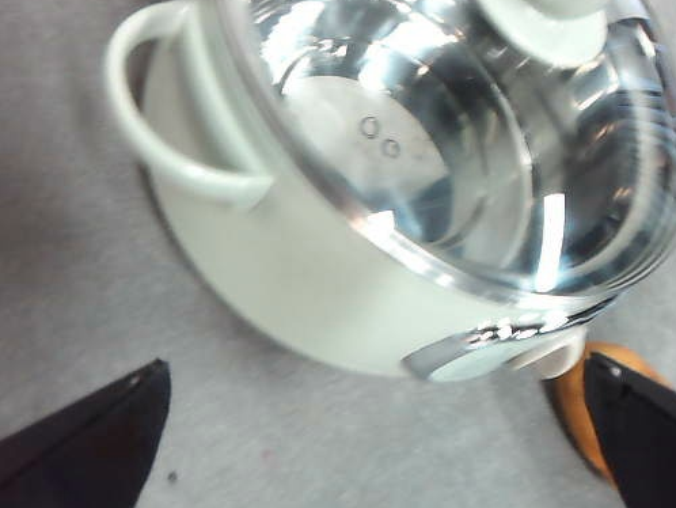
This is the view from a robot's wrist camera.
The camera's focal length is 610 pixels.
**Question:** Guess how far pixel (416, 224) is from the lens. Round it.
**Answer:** 37 cm.

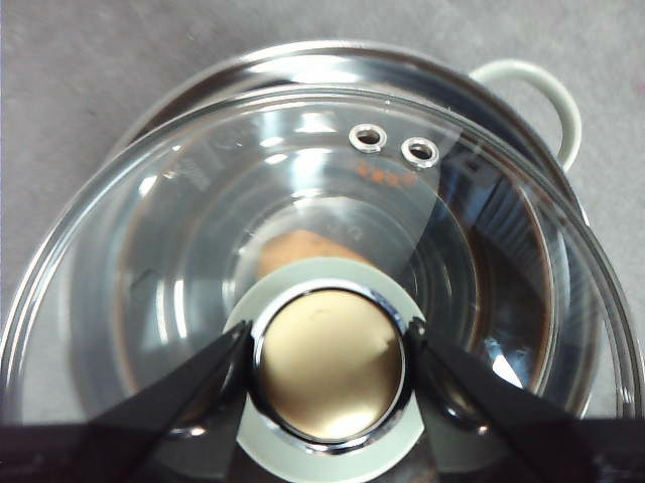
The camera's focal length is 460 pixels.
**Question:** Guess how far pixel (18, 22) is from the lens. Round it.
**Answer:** 36 cm.

